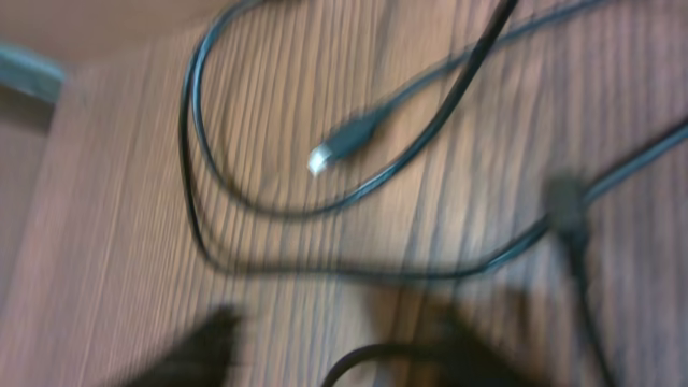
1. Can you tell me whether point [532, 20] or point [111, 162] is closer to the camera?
point [532, 20]
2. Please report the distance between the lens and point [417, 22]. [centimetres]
16.5 centimeters
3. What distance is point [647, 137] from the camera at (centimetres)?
11.2 centimeters
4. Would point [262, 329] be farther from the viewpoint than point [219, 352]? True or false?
true
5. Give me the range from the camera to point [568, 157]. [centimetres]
12.3 centimeters
